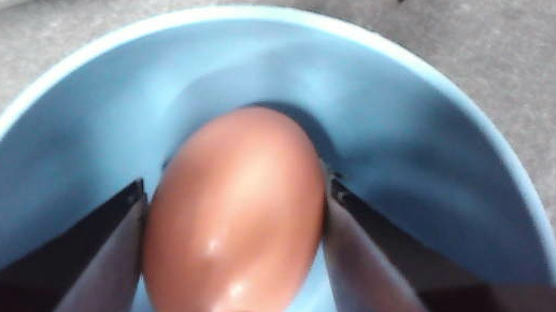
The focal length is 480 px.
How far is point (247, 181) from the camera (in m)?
0.109
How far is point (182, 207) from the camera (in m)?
0.109
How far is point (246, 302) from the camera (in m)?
0.103
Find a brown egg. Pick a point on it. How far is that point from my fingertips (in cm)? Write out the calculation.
Where the fingertips would meet: at (234, 190), depth ≈ 13.4 cm
Brown egg: at (237, 214), depth ≈ 10.6 cm
Forward = object depth − fingertip depth = 10.6 − 13.4 = -2.8 cm
Right of the fingertips ≈ 0.1 cm
Down from the fingertips ≈ 0.0 cm
Total distance = √(forward² + right² + down²) = √((-2.8)² + 0.1² + 0.0²) = 2.8 cm
